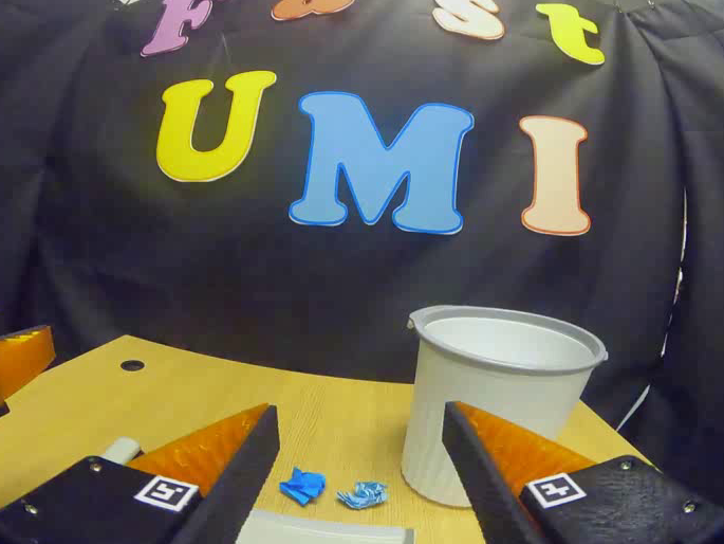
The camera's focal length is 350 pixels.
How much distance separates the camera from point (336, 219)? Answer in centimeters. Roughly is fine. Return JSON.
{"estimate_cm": 59}
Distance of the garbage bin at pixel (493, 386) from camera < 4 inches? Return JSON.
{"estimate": false}
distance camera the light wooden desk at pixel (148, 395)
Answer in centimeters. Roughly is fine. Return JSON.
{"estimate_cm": 46}
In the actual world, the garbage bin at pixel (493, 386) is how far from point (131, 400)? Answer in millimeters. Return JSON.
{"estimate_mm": 539}
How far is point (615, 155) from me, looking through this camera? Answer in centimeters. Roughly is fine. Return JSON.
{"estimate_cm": 53}
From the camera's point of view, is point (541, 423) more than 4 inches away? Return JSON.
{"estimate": true}
